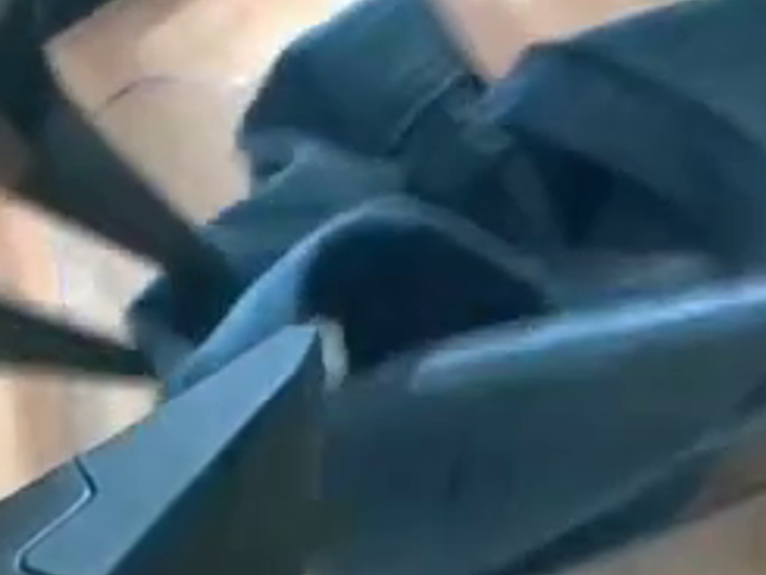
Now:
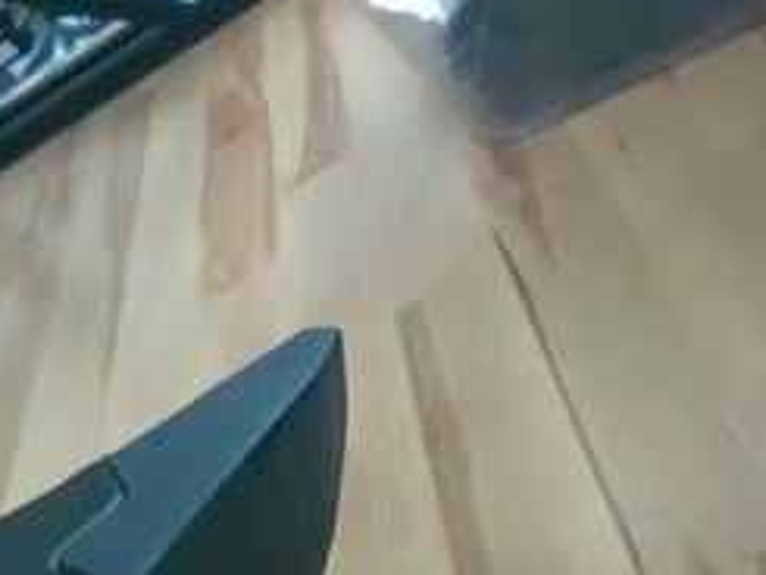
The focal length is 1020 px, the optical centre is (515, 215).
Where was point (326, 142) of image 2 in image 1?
hidden
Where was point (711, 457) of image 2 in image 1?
out of view
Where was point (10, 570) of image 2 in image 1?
on the gripper
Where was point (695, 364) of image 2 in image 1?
out of view
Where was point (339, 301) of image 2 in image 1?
out of view
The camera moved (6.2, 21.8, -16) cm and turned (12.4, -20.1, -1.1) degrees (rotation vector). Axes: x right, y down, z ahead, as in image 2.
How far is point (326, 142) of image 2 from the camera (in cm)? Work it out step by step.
Same point in image 1: hidden, so can't triangulate
Depth by eye ≈ 49.6 cm
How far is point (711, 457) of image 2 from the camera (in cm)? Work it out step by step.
Same point in image 1: out of view, so can't triangulate
Depth by eye ≈ 25.3 cm
